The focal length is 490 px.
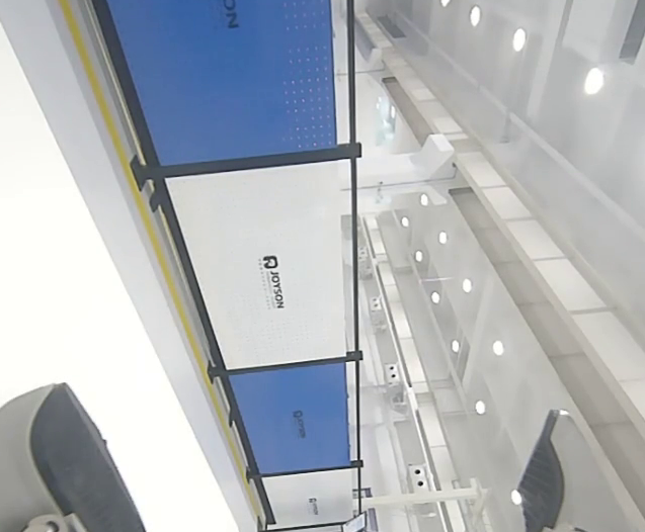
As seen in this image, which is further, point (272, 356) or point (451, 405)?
point (451, 405)

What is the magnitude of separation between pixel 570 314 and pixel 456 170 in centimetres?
284.0

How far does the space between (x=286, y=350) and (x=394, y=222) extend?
514.3 centimetres

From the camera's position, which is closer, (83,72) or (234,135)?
(83,72)

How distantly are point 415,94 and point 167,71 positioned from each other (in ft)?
18.94

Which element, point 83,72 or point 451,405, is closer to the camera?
point 83,72

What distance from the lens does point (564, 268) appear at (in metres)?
4.74

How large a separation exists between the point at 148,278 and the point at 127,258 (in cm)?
23.1

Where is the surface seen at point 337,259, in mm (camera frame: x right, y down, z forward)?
(80, -21, 2487)

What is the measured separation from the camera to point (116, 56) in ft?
7.20

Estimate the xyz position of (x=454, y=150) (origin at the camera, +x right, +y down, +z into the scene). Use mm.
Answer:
(1672, -1397, 6418)

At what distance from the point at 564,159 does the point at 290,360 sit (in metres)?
3.81

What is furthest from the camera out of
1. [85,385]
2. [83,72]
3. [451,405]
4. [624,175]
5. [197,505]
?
[451,405]

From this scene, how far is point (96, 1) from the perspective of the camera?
2094mm

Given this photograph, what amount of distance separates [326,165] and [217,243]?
654 millimetres

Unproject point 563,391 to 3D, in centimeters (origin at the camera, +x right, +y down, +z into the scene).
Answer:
(232.1, 119.6, 426.3)

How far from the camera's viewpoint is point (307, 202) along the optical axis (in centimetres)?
239.0

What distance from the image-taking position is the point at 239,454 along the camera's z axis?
3.18 meters

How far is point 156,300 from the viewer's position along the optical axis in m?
2.33

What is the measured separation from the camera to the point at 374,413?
5.88 metres

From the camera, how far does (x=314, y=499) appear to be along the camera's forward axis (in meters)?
3.61

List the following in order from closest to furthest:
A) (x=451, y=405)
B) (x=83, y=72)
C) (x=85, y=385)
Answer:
1. (x=85, y=385)
2. (x=83, y=72)
3. (x=451, y=405)

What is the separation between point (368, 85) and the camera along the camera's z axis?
24.181 ft
